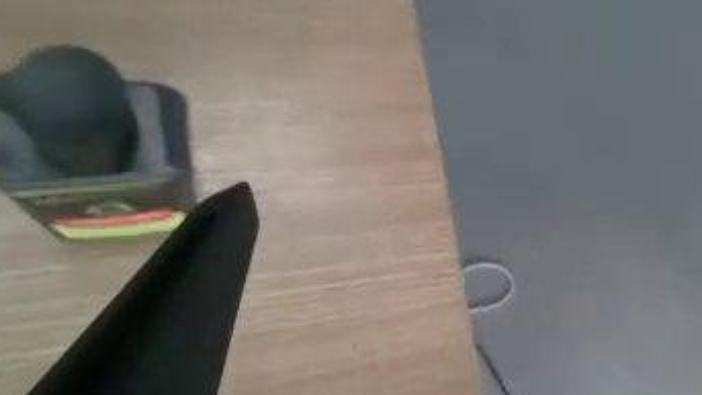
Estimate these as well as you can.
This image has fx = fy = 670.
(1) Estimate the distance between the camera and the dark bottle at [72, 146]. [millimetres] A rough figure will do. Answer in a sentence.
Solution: The depth of the dark bottle at [72, 146] is 218 mm.
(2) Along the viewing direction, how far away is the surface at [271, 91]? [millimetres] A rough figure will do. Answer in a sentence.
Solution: Measured from the camera, the surface at [271, 91] is 367 mm away.
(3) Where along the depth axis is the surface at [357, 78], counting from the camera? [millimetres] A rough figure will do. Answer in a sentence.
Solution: The surface at [357, 78] is at a depth of 379 mm.
